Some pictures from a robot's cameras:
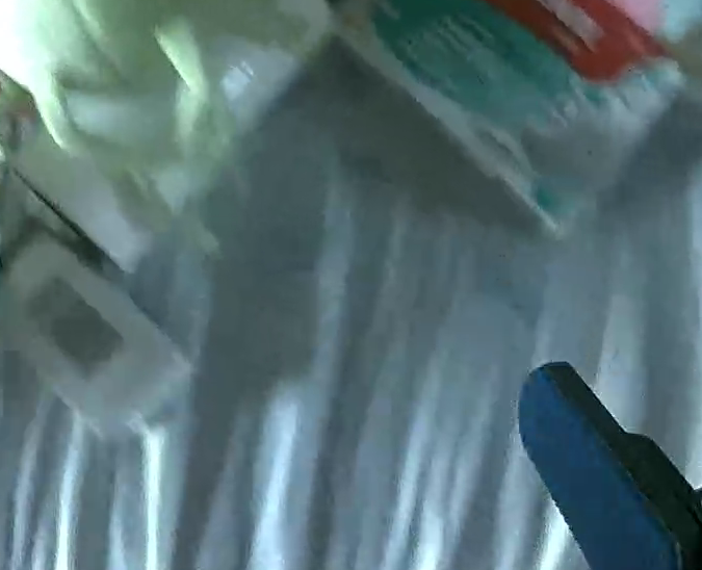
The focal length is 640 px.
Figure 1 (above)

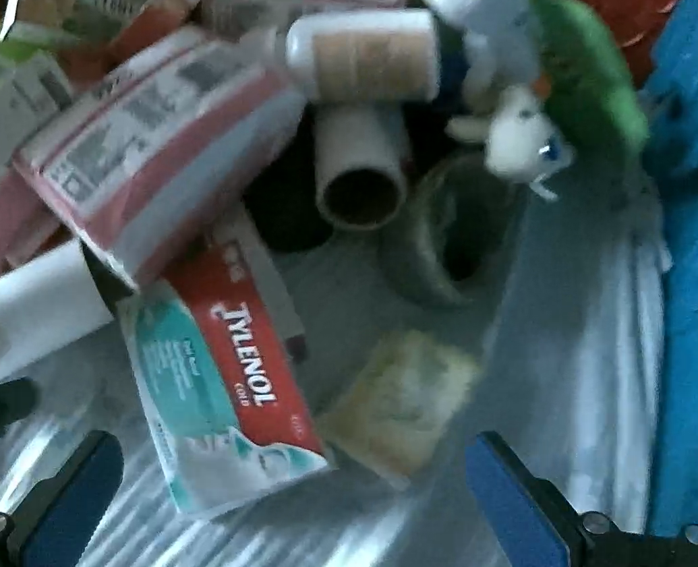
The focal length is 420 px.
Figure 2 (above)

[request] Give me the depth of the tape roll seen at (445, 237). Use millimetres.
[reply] 220 mm.
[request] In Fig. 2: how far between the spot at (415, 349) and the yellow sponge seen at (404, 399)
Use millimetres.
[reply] 27 mm.
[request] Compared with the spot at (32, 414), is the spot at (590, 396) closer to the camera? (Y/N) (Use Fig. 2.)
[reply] N.
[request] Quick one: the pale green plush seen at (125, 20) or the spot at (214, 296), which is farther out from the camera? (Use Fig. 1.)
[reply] The spot at (214, 296).
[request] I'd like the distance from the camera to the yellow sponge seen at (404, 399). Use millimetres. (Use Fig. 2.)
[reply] 197 mm.
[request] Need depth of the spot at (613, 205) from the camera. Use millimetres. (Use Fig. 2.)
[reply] 281 mm.
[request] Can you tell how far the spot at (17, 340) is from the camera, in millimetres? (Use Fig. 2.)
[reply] 140 mm.
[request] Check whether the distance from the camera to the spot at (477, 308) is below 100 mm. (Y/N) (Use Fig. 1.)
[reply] N.
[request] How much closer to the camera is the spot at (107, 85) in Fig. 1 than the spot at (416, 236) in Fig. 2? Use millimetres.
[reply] 76 mm.
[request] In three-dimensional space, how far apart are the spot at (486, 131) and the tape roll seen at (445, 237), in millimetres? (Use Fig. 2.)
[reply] 66 mm.
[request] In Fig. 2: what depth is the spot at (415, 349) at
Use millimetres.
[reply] 211 mm.
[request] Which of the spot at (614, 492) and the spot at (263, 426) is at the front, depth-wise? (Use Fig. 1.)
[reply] The spot at (614, 492).
